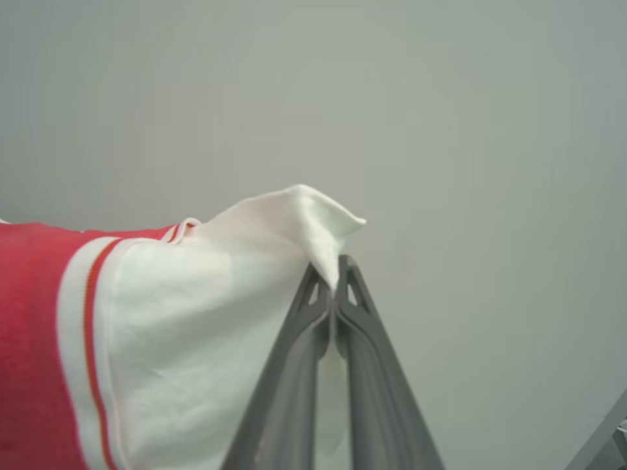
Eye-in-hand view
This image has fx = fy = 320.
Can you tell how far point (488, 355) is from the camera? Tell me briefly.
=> Along the camera's viewing axis, point (488, 355) is 333 mm out.
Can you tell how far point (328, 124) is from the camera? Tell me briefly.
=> Along the camera's viewing axis, point (328, 124) is 276 mm out.
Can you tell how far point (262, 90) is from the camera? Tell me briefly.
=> Along the camera's viewing axis, point (262, 90) is 273 mm out.
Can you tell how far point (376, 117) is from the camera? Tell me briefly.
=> Along the camera's viewing axis, point (376, 117) is 271 mm out.
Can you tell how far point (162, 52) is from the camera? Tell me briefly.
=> Along the camera's viewing axis, point (162, 52) is 272 mm out.
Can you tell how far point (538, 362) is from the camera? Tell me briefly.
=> Along the camera's viewing axis, point (538, 362) is 328 mm out.
